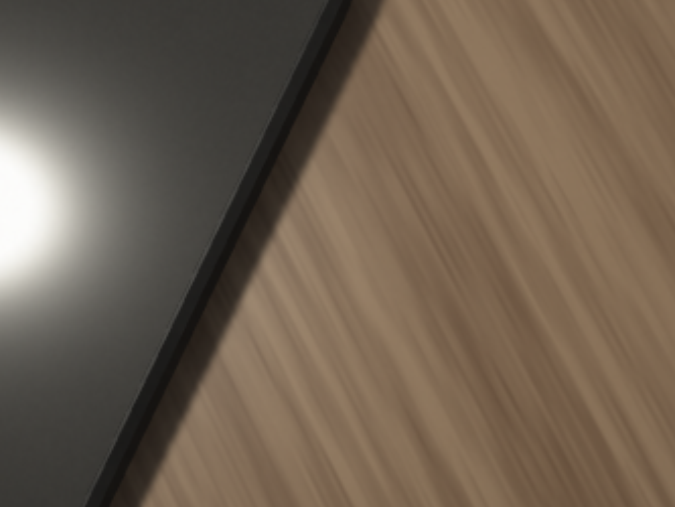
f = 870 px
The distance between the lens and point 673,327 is 0.124 metres.
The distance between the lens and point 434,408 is 0.130 metres.
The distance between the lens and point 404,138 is 0.132 metres.
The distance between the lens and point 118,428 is 0.130 metres.
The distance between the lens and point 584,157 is 0.127 metres.
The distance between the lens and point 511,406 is 0.128 metres.
